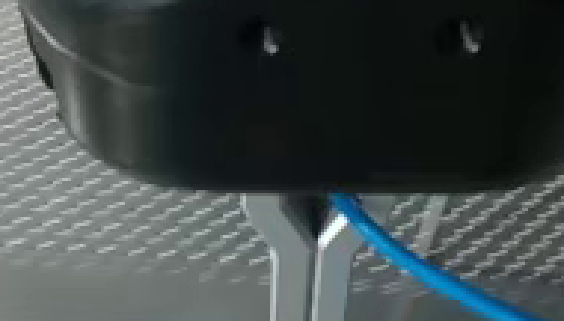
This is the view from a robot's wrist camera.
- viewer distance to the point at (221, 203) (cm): 62
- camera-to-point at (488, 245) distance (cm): 61
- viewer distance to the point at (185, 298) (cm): 56
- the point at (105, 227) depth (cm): 60
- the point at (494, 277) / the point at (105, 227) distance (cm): 26
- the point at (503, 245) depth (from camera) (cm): 62
